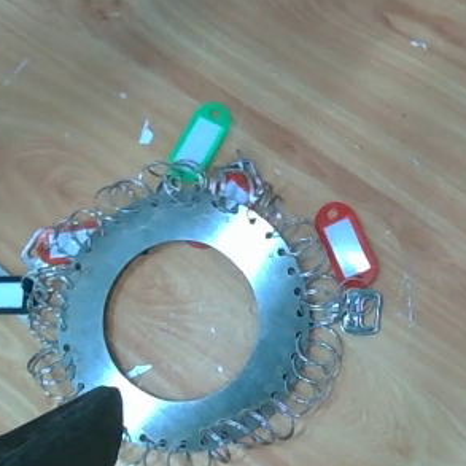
If you stood behind the lens, would the green tag at (199,143) be on your right compared to the red tag at (355,264)? -> no
Scanning the photo from the right edge inward, does the red tag at (355,264) show up later than the green tag at (199,143)? -> no
